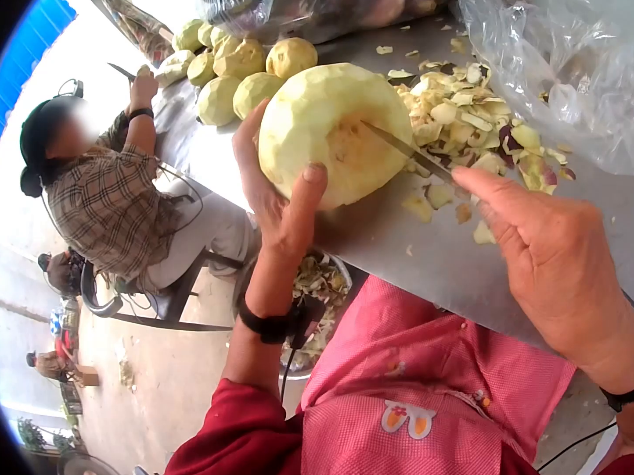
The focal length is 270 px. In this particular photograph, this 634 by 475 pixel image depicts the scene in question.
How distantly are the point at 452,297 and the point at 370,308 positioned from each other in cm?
22.9

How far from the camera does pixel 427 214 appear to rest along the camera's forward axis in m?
0.24

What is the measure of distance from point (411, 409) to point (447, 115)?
0.33 m

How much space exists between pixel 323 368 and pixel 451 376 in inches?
8.41

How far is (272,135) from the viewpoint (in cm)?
18.4

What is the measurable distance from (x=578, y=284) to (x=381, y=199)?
21.0cm

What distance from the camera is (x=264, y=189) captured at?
8.58 inches

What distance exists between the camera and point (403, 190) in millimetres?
260

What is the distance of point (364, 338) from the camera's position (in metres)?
0.41

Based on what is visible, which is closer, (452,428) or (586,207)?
(586,207)

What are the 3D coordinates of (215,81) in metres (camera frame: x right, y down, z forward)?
(-0.194, -0.269, 0.398)

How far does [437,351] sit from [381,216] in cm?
26.3

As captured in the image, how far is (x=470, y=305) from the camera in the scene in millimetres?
199

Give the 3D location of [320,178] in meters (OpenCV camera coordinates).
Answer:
(0.002, -0.040, 0.182)

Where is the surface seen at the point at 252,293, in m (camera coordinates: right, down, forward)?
(-0.070, 0.058, 0.278)

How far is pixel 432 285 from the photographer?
218 mm

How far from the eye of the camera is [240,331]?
288 mm

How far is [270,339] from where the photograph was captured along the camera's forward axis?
29.3 centimetres

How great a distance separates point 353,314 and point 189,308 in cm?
138.5
